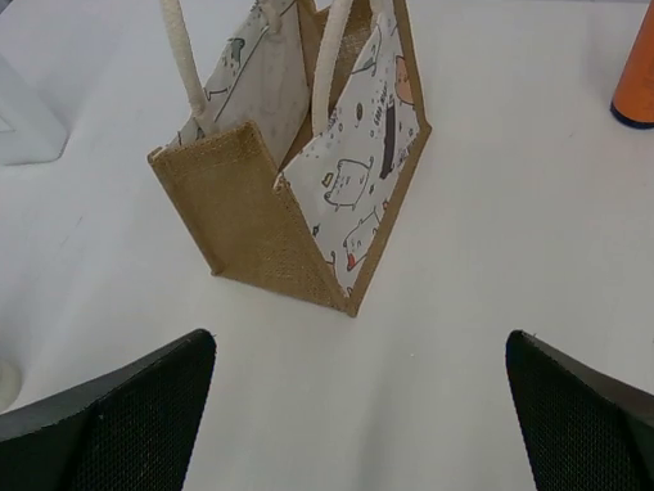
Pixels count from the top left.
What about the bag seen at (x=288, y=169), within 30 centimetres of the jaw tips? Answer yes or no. Yes.
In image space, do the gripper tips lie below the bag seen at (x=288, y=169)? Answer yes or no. Yes.
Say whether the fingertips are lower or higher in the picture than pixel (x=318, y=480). Higher.
